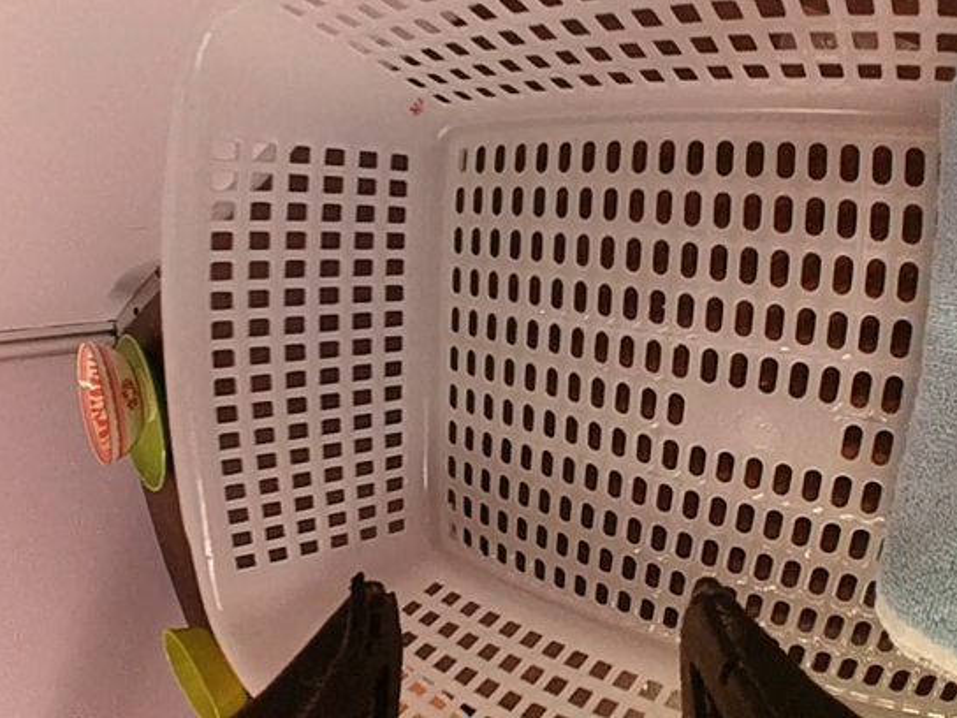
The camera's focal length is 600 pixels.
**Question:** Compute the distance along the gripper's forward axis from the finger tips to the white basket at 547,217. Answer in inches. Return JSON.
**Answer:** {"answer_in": 5.7}

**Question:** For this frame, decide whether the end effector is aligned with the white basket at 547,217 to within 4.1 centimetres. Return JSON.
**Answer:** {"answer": true}

